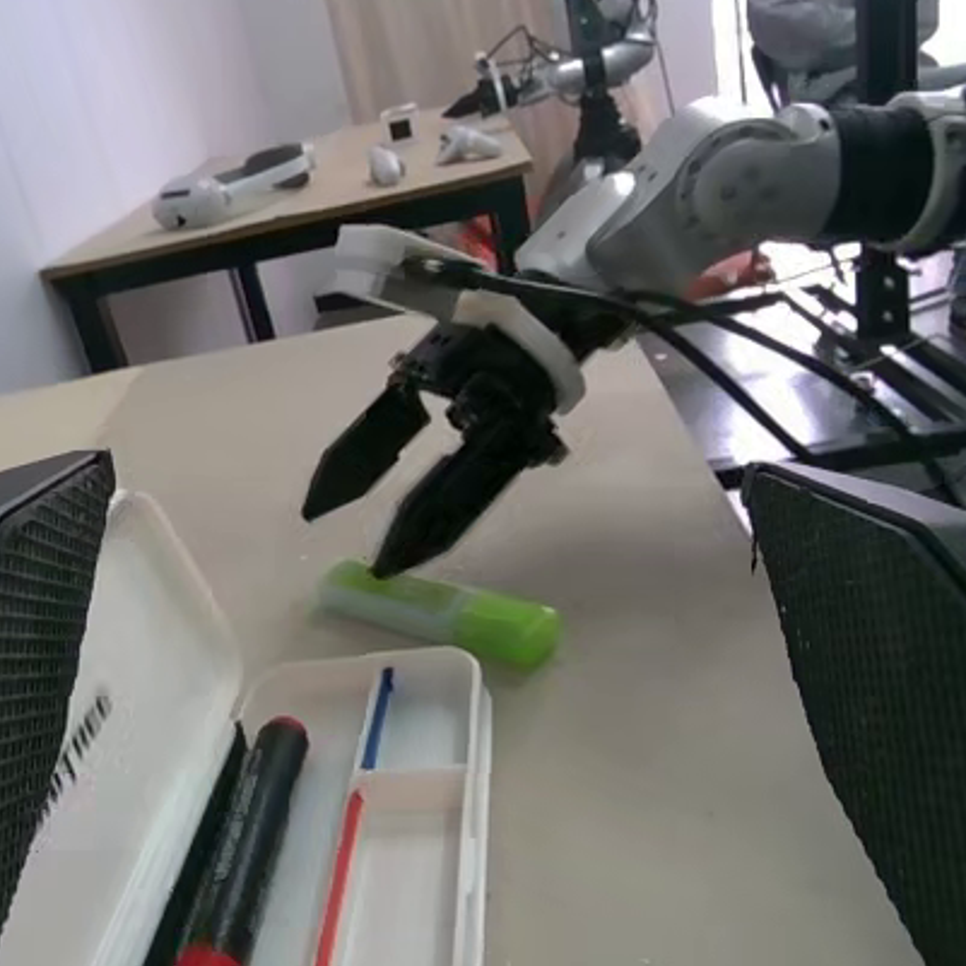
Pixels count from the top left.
**Question:** If someone at the camera is told to take the rightmost of the two, which do they pick, the red marker near (x=230, y=906) or the green highlighter near (x=502, y=629)?
**Answer:** The green highlighter

**Question:** To shift the view from the green highlighter near (x=502, y=629) toward the red marker near (x=230, y=906), should the camera pan right or left?
**Answer:** Left

